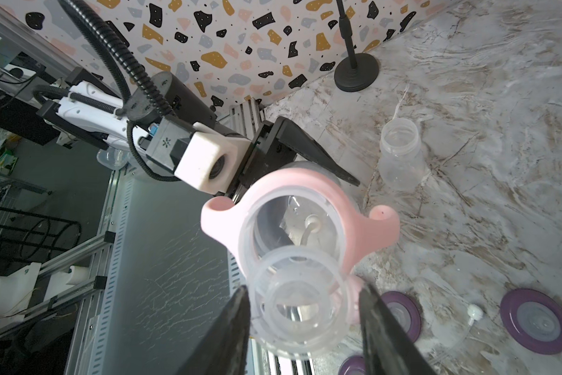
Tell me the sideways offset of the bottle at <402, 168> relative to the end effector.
Relative to the jaws, the side-to-side position of the bottle at <402, 168> is 15.5 cm right.
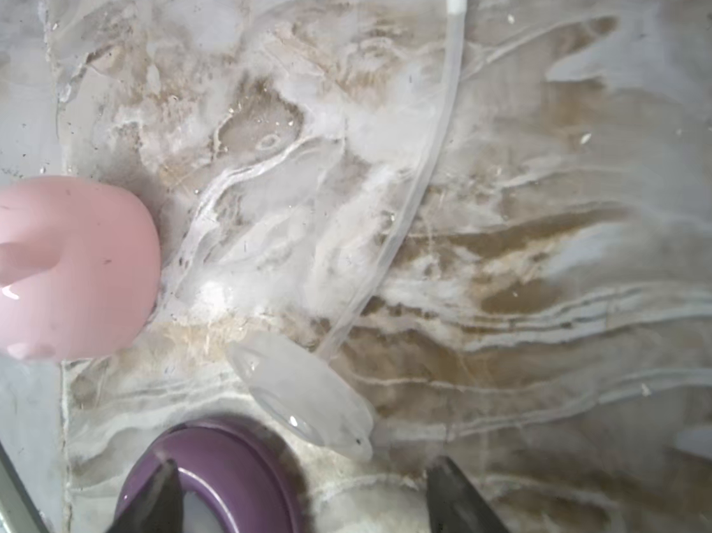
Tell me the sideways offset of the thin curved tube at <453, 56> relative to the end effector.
Relative to the jaws, the side-to-side position of the thin curved tube at <453, 56> is 4.5 cm right.
